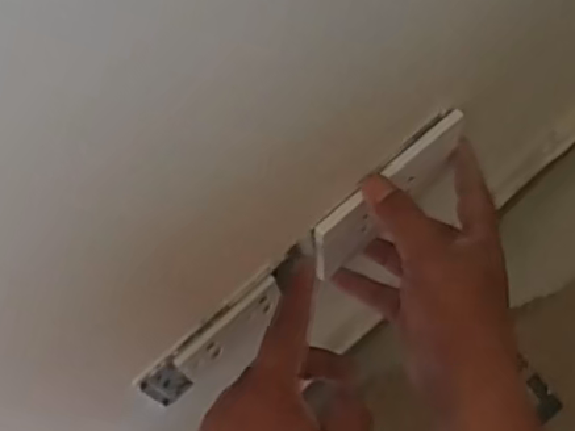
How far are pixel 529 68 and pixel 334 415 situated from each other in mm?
486

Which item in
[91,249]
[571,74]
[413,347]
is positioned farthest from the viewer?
[571,74]

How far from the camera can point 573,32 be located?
0.756 metres

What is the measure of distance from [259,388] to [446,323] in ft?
0.329

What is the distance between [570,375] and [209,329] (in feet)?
1.375

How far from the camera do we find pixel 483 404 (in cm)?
37.5

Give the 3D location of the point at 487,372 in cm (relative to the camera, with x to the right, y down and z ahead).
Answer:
(9.9, 7.8, 38.0)

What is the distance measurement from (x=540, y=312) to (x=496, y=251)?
31.2cm

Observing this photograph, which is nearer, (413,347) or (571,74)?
(413,347)

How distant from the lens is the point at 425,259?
414mm

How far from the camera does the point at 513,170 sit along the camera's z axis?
70.9 centimetres

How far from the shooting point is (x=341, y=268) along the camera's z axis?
505 millimetres

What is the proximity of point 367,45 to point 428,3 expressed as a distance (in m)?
0.085

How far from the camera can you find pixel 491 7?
80.5cm

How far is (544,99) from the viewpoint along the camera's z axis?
73.4 centimetres

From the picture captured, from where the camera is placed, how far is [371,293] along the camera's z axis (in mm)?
499

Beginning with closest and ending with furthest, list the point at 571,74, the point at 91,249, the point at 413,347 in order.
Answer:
the point at 413,347 < the point at 91,249 < the point at 571,74

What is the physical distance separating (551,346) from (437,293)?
0.366 metres

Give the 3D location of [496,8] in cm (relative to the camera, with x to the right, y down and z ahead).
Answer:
(22.1, -21.9, 80.2)

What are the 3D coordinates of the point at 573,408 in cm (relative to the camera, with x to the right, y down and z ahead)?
(26.2, 17.8, 70.0)

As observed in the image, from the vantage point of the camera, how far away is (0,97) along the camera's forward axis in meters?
0.589

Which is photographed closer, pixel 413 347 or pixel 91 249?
pixel 413 347
